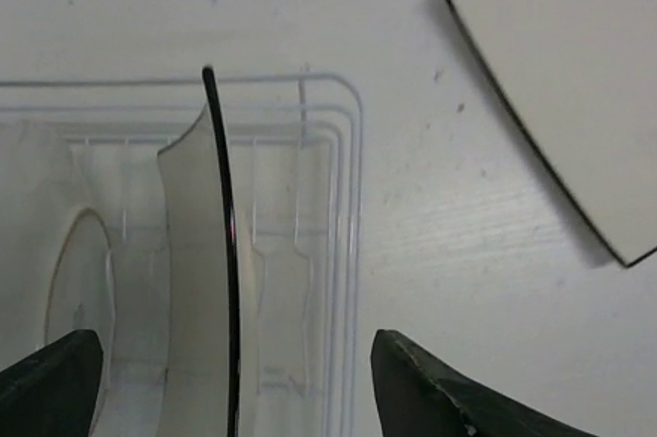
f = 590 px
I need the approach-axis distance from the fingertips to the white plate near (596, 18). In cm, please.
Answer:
It's 26 centimetres.
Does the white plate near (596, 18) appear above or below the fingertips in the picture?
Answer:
The white plate near (596, 18) appears above the fingertips in the picture.
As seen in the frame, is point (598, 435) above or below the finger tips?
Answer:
In the frame, point (598, 435) is below the finger tips.
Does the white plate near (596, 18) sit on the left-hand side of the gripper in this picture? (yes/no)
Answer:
No.
